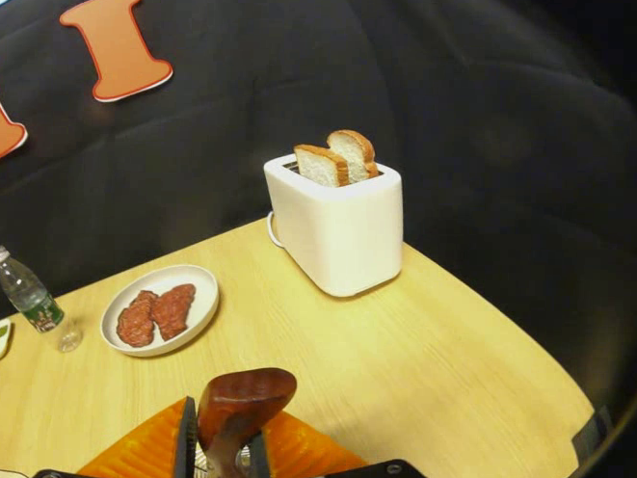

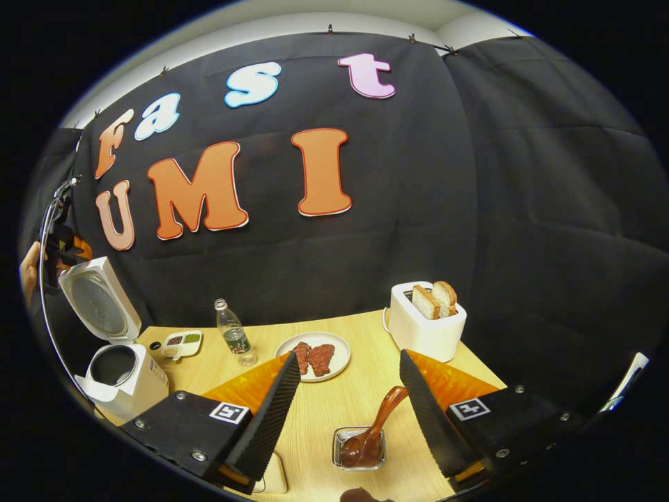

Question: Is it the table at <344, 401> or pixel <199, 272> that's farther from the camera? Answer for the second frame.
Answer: Pixel <199, 272> is the farther one.

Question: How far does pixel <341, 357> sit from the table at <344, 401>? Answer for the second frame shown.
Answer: That's roughly 0.145 m.

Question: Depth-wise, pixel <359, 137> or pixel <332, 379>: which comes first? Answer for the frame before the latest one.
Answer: Pixel <332, 379> is closest.

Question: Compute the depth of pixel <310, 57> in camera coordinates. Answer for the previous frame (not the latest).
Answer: Looks like 0.567 m.

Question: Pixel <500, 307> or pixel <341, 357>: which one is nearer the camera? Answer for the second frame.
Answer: The closer one is pixel <341, 357>.

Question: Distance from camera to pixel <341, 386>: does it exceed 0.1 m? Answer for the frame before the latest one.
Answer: yes

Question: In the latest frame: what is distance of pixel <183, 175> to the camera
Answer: Estimated at 0.547 m.

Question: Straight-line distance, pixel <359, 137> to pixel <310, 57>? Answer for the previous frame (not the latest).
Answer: Best guess: 0.379 m.

